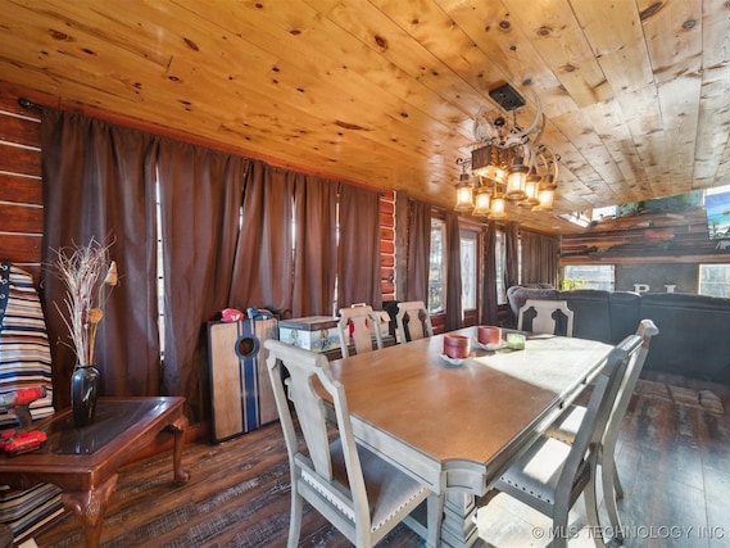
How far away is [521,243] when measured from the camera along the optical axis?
21.9ft

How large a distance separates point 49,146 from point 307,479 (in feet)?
7.45

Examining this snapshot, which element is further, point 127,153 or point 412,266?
point 412,266

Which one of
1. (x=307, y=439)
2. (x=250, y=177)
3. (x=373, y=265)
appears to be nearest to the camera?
(x=307, y=439)

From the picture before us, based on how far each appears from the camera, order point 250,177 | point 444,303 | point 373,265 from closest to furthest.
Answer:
point 250,177 → point 373,265 → point 444,303

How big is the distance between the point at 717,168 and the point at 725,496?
2949mm

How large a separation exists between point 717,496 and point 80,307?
352 centimetres

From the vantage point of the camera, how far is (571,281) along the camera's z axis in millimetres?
7834

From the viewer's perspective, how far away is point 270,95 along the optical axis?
5.53 feet

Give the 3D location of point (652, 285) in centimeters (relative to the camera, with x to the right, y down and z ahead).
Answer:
(638, 25, 688)

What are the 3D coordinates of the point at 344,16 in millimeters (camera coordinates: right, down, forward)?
(-83, -1009, 1166)

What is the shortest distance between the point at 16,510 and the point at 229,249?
5.65 feet

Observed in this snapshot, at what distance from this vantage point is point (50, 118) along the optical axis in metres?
1.65

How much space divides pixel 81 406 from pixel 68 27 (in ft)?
5.39

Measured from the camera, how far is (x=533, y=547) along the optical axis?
138 cm

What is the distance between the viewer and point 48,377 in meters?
1.54

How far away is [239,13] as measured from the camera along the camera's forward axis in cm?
114

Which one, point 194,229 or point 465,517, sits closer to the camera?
point 465,517

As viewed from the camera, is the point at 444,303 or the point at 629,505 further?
the point at 444,303

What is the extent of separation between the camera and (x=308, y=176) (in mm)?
2848

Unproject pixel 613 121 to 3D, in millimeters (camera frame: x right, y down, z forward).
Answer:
(1649, -1015, 2043)

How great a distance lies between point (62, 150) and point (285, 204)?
1443mm

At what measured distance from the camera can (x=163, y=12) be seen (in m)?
1.12
